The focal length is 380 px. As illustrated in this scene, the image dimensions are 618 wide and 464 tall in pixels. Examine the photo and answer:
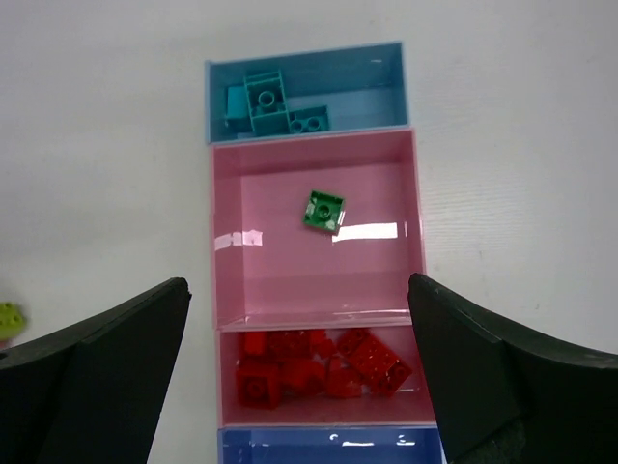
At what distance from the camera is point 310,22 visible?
396 millimetres

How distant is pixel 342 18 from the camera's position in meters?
0.393

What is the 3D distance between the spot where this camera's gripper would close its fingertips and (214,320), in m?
0.170

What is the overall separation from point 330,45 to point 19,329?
42.8 cm

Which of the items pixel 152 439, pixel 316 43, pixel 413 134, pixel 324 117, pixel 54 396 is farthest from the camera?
pixel 316 43

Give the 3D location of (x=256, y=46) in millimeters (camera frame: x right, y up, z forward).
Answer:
(-57, 198, 399)

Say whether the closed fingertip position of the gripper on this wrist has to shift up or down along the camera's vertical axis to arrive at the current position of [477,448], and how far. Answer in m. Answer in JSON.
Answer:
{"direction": "down", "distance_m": 0.030}

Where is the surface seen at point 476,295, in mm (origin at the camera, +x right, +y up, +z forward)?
(152, -55, 348)

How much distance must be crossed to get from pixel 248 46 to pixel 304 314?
0.926ft

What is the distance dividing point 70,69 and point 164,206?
198 millimetres

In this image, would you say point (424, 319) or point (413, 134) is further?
point (413, 134)

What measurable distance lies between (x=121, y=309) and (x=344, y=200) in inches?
10.10

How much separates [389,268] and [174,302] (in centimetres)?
25.2

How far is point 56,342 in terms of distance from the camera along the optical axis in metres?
0.084

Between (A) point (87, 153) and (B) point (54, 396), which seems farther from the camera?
(A) point (87, 153)

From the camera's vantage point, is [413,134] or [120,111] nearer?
[413,134]

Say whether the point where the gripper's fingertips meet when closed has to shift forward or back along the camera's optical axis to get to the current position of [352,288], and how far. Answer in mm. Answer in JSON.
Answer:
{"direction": "forward", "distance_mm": 207}

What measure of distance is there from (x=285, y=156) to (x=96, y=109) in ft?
0.761

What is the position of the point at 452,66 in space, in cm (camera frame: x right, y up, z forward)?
(14.0, 16.7, 37.5)

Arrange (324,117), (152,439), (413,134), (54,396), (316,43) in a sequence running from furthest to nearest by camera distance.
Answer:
1. (316,43)
2. (324,117)
3. (413,134)
4. (152,439)
5. (54,396)

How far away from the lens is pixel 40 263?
0.399 meters

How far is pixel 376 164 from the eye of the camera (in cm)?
36.6

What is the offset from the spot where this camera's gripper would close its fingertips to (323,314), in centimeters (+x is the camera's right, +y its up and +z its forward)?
(1.7, -5.5, 20.6)

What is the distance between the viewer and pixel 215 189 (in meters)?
0.312

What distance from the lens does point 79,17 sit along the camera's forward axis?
1.398ft

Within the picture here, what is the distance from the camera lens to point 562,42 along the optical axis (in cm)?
36.6

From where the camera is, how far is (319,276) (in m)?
0.361
